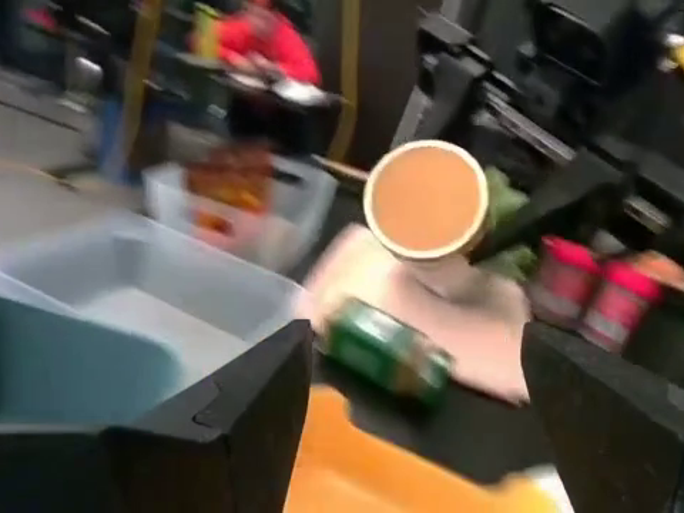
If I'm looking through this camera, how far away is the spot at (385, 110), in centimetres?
302.5 cm
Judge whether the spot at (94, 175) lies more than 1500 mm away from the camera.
yep
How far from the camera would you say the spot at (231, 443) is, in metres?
0.061 m
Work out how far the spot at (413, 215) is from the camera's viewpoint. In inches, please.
9.2 in
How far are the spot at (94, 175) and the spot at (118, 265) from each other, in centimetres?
267.8 cm
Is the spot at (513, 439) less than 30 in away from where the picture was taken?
yep
